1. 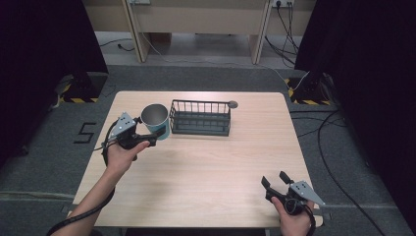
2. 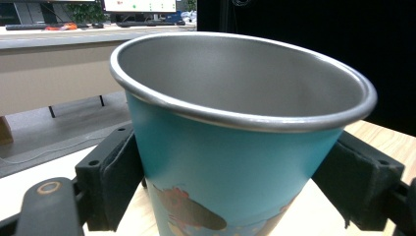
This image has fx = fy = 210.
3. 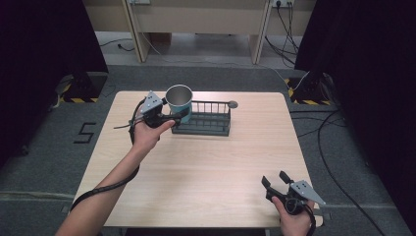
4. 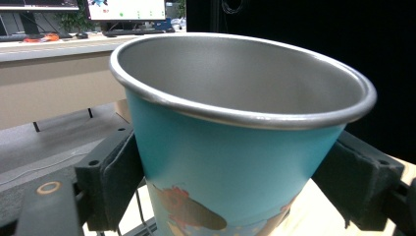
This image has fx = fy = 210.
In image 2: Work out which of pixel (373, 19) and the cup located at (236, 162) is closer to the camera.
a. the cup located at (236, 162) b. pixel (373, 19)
a
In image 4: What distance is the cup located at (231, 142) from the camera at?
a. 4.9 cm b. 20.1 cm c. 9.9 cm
a
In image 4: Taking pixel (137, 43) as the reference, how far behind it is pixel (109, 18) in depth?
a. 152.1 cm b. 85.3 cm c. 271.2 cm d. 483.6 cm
a
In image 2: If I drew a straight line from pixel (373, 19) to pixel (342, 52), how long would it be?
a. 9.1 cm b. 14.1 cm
b
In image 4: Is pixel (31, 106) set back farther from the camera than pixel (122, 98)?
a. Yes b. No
b
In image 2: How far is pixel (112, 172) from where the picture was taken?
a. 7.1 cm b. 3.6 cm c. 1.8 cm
a
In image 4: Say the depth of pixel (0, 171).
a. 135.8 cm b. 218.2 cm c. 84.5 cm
a
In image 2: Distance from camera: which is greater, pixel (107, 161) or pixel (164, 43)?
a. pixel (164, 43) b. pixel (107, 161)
a
